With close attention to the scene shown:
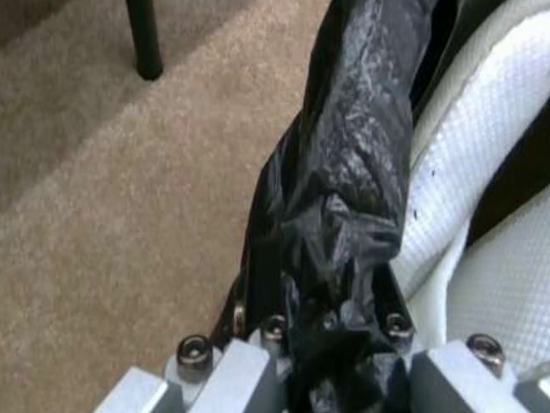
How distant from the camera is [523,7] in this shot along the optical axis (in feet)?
0.503

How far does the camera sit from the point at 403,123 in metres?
0.127

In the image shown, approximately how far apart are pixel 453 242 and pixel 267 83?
302 millimetres

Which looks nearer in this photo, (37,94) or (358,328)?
(358,328)

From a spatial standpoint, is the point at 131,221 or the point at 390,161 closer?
the point at 390,161

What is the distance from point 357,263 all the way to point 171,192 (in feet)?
1.009

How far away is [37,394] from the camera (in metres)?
0.316

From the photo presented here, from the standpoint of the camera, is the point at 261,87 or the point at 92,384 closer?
the point at 92,384

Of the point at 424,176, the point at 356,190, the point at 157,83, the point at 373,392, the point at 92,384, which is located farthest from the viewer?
the point at 157,83

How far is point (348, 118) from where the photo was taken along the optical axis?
0.120 meters

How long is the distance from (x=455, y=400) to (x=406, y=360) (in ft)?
0.055

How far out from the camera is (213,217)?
0.389m

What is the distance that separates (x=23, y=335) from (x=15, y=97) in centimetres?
18.1

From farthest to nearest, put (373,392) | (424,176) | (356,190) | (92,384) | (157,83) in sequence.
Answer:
(157,83), (92,384), (424,176), (356,190), (373,392)

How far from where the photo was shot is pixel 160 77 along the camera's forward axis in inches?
17.07

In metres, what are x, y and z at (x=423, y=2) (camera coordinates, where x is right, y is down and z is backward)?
(0.048, -0.050, -0.137)

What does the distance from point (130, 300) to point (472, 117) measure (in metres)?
0.290

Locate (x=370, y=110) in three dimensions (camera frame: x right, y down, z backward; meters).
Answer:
(0.028, -0.021, -0.122)

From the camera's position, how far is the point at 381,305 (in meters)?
0.106

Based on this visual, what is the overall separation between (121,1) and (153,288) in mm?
255

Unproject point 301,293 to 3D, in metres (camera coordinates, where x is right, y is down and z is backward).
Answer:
(0.007, 0.017, -0.107)

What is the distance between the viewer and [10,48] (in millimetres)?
421

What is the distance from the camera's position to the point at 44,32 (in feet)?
1.420
